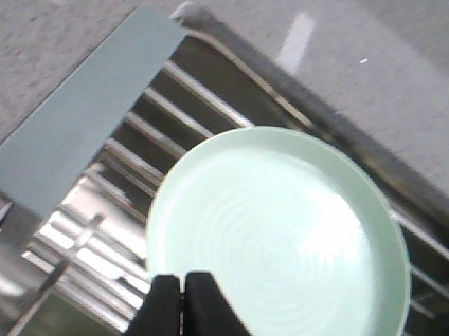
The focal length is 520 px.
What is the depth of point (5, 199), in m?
0.239
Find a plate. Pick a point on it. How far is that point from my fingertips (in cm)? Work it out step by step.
Where the fingertips would meet: pixel (184, 306), depth ≈ 12.0 cm
Plate: pixel (264, 209), depth ≈ 37.7 cm
Ahead = object depth - fingertip depth = 37.7 - 12.0 = 25.7 cm
Right of the fingertips ≈ 5.8 cm
Down from the fingertips ≈ -0.6 cm
Total distance = √(ahead² + right² + down²) = √(25.7² + 5.8² + (-0.6)²) = 26.4 cm
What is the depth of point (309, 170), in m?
0.388
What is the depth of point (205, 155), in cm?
36.3
